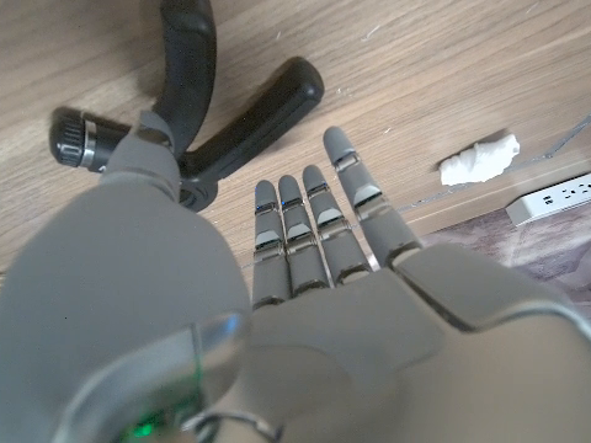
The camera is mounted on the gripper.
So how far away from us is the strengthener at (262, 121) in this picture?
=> The strengthener at (262, 121) sits about 15.5 centimetres away.
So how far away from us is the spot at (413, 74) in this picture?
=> The spot at (413, 74) sits about 18.2 centimetres away.
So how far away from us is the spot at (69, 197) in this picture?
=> The spot at (69, 197) sits about 19.3 centimetres away.
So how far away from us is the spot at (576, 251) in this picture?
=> The spot at (576, 251) sits about 59.1 centimetres away.
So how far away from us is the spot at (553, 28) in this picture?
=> The spot at (553, 28) sits about 18.2 centimetres away.
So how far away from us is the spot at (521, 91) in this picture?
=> The spot at (521, 91) sits about 23.4 centimetres away.
